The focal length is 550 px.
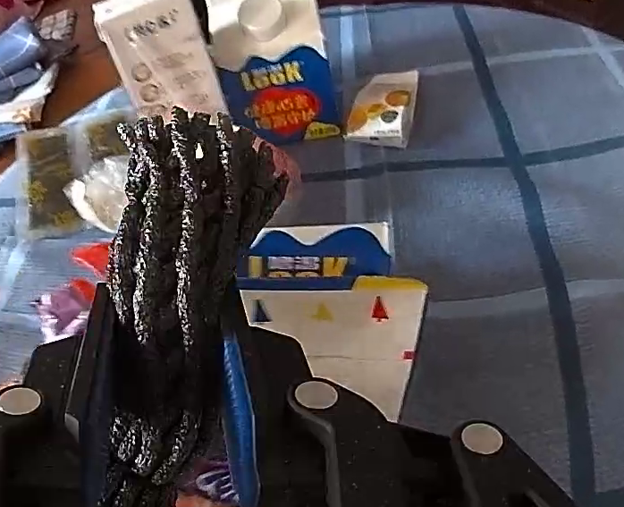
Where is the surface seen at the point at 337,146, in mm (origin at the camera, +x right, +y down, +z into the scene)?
(18, -70, 362)

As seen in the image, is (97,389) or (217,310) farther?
(217,310)

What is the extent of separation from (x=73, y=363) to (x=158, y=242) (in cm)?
3.0

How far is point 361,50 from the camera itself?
42.6 cm

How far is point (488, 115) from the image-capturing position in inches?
13.90

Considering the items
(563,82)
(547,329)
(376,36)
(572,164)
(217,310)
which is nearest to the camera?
(217,310)

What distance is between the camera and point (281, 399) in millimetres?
89

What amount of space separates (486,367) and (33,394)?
0.679 feet

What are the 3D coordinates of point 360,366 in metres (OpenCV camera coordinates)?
(0.018, 0.038, 0.186)

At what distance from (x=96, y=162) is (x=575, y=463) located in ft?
1.18

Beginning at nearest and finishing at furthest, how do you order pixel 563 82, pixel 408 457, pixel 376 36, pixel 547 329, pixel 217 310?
pixel 408 457 < pixel 217 310 < pixel 547 329 < pixel 563 82 < pixel 376 36

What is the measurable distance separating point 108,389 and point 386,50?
0.39 metres

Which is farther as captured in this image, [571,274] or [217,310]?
[571,274]

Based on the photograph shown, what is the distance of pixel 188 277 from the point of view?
0.11 m

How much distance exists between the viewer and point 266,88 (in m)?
0.34

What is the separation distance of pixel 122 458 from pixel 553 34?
43.4 centimetres

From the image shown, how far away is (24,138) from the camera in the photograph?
39.4 cm

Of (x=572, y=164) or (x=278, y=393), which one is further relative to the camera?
(x=572, y=164)

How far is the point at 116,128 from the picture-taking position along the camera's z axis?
1.321 feet

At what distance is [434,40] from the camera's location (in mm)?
418

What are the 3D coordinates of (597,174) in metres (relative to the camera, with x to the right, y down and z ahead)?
(0.175, -0.038, 0.299)

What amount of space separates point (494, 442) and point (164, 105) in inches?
11.04

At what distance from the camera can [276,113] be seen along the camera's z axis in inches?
14.04
